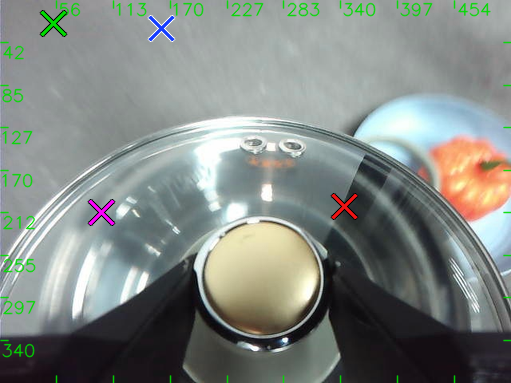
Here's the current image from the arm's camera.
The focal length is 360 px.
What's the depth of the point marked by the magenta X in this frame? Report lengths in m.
Approx. 0.163 metres
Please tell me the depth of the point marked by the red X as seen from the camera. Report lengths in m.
Approx. 0.182 metres
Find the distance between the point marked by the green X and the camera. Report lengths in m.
Approx. 0.484 metres
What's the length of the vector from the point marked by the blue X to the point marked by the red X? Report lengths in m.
Approx. 0.410 metres
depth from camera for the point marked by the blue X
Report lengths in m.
Approx. 0.480 metres
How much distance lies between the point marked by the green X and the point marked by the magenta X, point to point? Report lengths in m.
Approx. 0.447 metres
